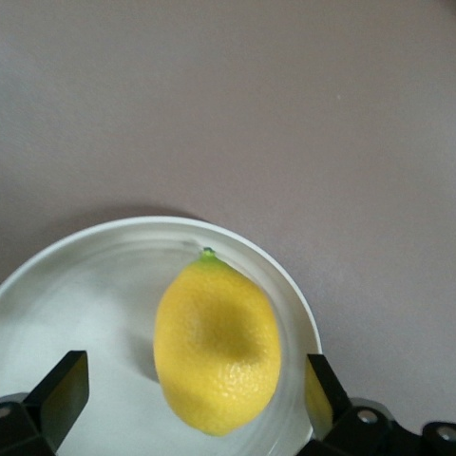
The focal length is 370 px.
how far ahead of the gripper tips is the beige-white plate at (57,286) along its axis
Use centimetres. It's 3.1 centimetres.
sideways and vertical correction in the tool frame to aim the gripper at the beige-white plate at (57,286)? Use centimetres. It's 7.5 centimetres to the left and 3.1 centimetres up in the gripper's frame.
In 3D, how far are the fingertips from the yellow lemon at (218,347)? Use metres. Looks like 0.015 metres.
